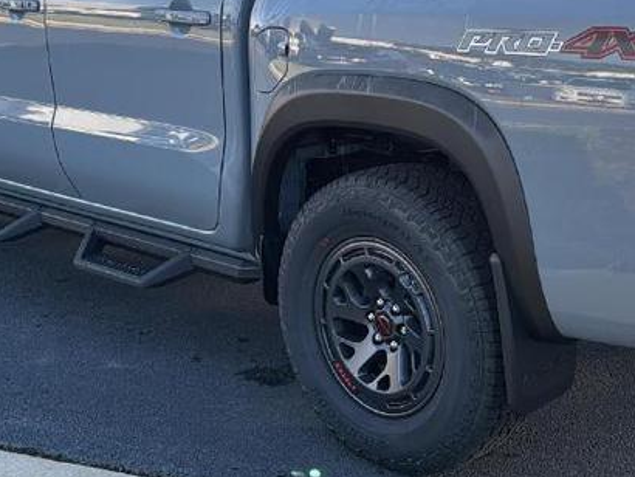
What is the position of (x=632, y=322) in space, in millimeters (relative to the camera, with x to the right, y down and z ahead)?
(791, 213, 3077)

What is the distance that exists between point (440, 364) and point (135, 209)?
4.95 feet

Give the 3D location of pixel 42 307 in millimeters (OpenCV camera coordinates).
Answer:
(-1130, 280, 5295)

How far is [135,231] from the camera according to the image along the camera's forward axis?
4604 mm

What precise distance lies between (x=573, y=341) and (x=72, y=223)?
220cm

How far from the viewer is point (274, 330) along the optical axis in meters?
5.00

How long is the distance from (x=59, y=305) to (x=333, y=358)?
184 centimetres

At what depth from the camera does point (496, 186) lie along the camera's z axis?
3234mm

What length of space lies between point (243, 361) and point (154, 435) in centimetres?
70

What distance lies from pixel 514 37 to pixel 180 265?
168cm

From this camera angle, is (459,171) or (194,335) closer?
(459,171)

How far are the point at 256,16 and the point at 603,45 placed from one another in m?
1.31

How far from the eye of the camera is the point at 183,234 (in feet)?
14.4

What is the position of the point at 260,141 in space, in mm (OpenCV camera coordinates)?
(-175, -302, 3884)

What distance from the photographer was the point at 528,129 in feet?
10.3

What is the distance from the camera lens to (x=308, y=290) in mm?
3862

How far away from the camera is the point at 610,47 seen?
114 inches

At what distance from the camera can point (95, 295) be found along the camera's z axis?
5.43m

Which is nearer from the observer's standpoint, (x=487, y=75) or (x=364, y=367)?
(x=487, y=75)

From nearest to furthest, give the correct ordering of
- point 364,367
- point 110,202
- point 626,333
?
1. point 626,333
2. point 364,367
3. point 110,202

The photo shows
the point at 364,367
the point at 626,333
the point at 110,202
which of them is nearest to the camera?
the point at 626,333

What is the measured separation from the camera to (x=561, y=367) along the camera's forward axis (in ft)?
11.4

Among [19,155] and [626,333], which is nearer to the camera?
[626,333]
